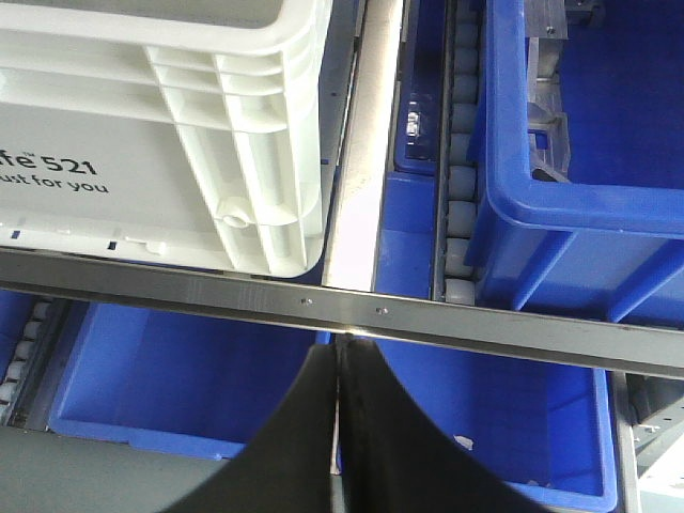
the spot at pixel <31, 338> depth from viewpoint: 83.6 centimeters.
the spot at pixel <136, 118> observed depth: 25.2 centimeters.
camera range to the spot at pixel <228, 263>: 38.5 centimeters.
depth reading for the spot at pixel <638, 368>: 37.7 centimeters.
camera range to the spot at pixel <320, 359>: 10.4 centimeters.
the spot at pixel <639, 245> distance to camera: 29.4 centimeters.
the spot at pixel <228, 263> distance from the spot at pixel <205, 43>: 20.4 centimeters.
